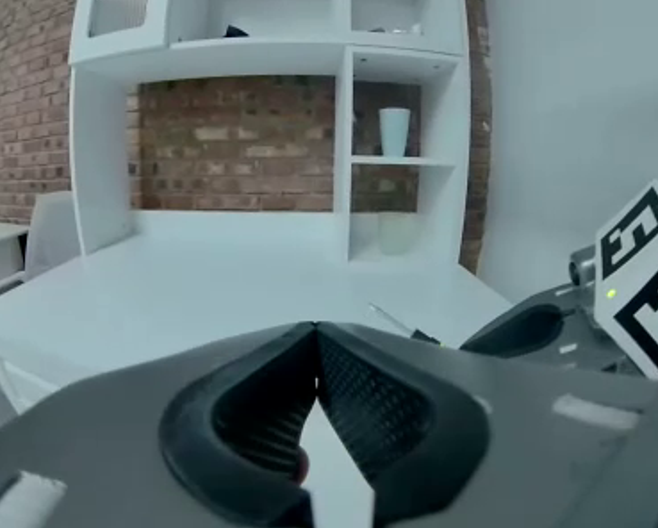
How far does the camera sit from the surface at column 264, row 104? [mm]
It's about 751 millimeters away.
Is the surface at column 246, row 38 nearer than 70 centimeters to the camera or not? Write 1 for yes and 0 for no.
1
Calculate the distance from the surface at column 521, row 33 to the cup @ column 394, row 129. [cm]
Somewhere around 62.0 centimeters.
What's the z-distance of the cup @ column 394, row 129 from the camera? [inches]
Close to 24.0 inches.
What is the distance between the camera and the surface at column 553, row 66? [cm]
Maybe 50.9 centimeters.
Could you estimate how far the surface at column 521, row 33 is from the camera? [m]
0.560 meters.
